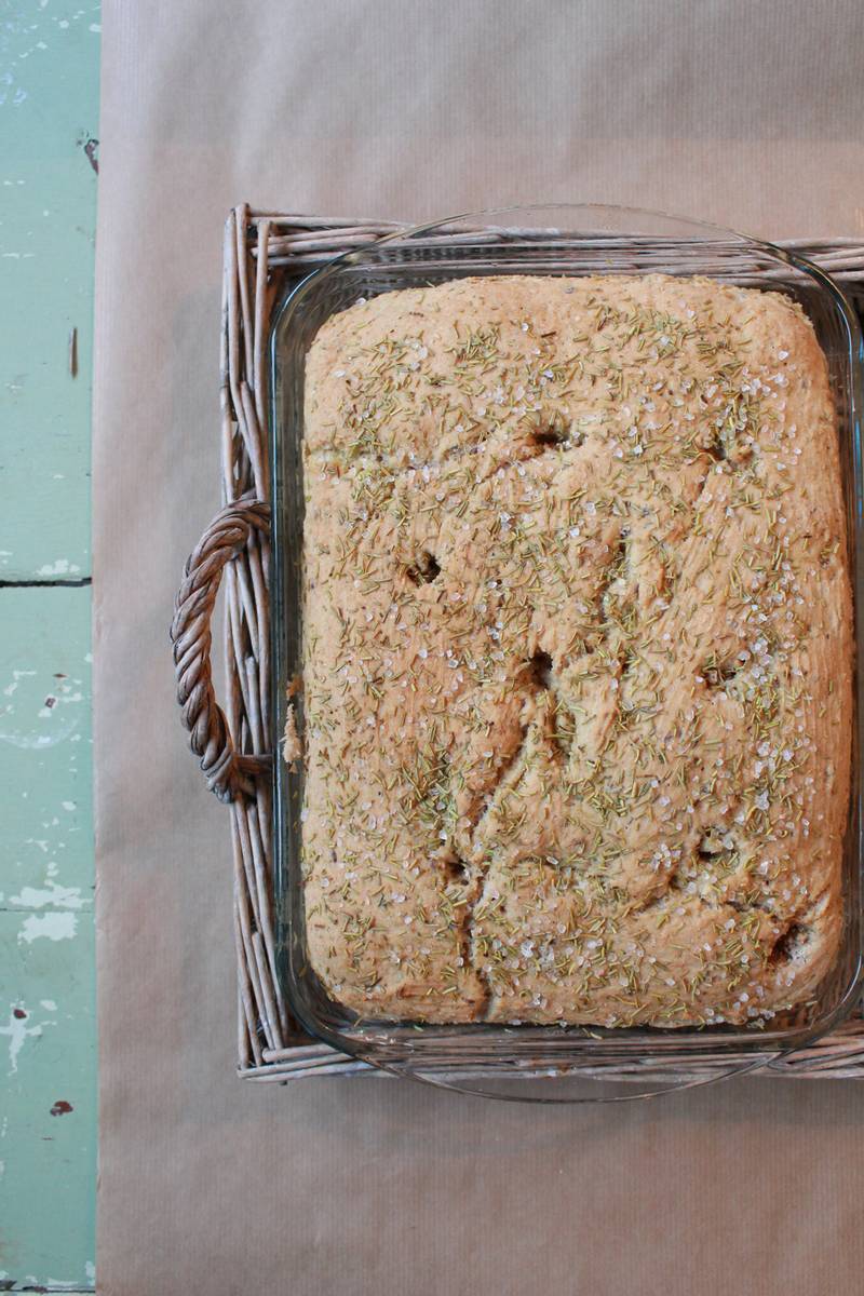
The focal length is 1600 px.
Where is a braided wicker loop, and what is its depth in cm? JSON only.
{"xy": [197, 650], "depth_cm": 66.4}
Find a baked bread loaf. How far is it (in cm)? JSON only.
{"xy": [571, 655], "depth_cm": 63.0}
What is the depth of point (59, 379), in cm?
78.1
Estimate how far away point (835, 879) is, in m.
0.639
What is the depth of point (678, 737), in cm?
62.5
